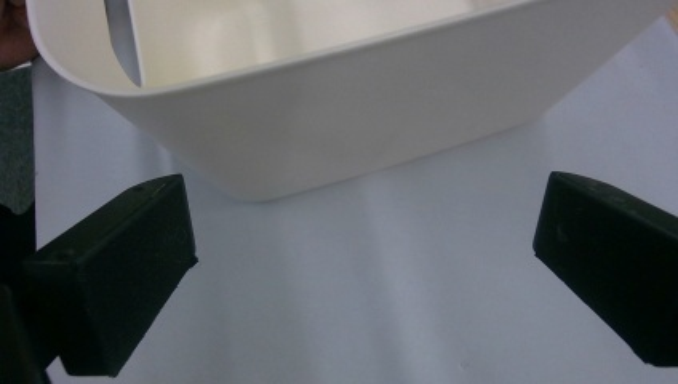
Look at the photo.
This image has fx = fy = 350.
Along the viewing direction, how far away is the spot at x=504, y=311 (centimeters)? -> around 21.2cm
Along the viewing direction, how far away is the spot at x=187, y=362 (centimeters)? -> around 20.9cm
Along the viewing direction, how far away is the spot at x=283, y=108 (centimeters)? -> around 11.5cm
Along the viewing direction, how far away is the spot at x=579, y=77 (centimeters)? -> around 17.8cm
Along the viewing direction, how far away is the spot at x=299, y=365 (centimeters)? -> around 20.6cm
Along the viewing direction, how far away is the spot at x=186, y=263 (centimeters)? -> around 8.3cm
How far does the spot at x=223, y=359 lie from the point of view of this shot (centimeters)? -> around 20.9cm
Distance of the spot at x=504, y=311 relative to the spot at x=223, y=359 (centimeters)? -> around 17.4cm
